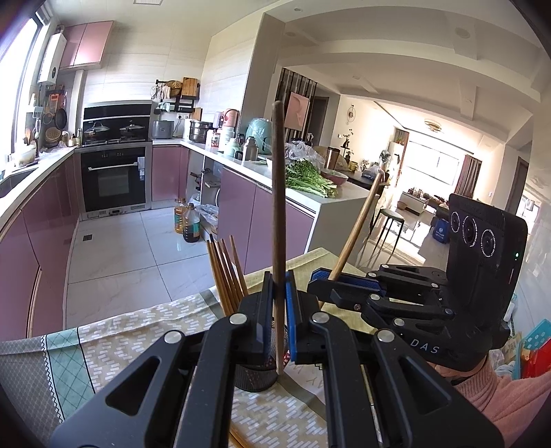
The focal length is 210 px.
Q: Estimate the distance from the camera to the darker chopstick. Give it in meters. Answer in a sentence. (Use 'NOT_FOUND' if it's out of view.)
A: As far as I can tell, the darker chopstick is 0.10 m from the camera.
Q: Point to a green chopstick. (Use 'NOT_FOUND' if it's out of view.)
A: NOT_FOUND
